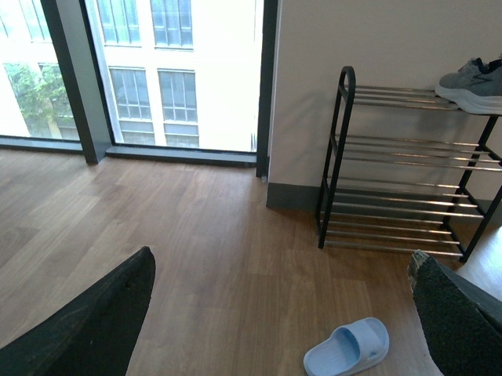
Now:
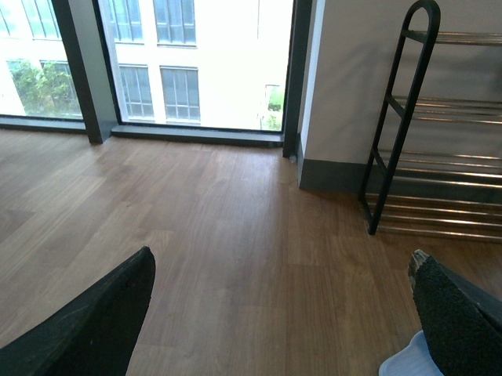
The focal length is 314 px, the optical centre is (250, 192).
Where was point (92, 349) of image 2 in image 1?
on the gripper
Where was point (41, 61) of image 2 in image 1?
[39, 64]
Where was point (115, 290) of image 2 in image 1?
on the gripper
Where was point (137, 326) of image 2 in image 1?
on the gripper
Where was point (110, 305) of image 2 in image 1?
on the gripper
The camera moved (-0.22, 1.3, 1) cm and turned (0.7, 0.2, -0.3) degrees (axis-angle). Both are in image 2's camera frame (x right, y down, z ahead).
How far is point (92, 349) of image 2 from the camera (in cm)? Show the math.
In image 1: it moves with the camera, so can't triangulate
Depth by eye ≈ 6.8 cm
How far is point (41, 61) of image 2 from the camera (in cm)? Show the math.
In image 1: (39, 64)
Lens distortion: small
With the camera's turn undone = (39, 64) rotated by (-0.7, -0.2, 0.3) degrees = (39, 67)
Disparity in y = 67 - 61 = 6 px, too small to triangulate
Depth by eye ≈ 147.0 cm
